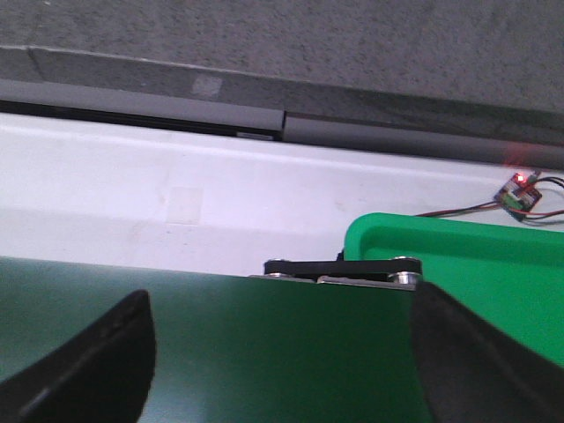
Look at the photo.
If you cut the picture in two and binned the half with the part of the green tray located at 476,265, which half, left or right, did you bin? right
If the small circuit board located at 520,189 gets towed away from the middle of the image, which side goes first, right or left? right
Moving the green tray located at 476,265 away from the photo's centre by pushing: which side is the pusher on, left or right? left
